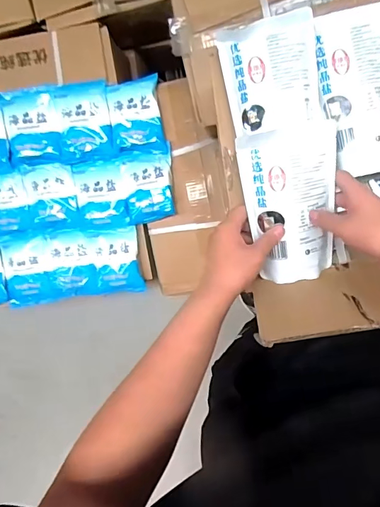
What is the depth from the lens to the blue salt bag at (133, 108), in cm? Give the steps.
Edges: (132, 80), (142, 151)
Physical span parallel to the image plane ≈ 15.4 cm
Span in the image = sqrt((142 - 132)^2 + (151 - 80)^2) = 72 px
Focal length ≈ 420 px
Depth = focal length * physical span / span in the image = 420 * 15.4 / 72 = 89.8 cm
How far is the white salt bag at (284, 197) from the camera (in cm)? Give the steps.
Edges: (283, 127), (309, 279)
Physical span parallel to the image plane ≈ 19.7 cm
Span in the image = sqrt((309 - 283)^2 + (279 - 127)^2) = 154 px
Depth = focal length * physical span / span in the image = 420 * 19.7 / 154 = 53.7 cm
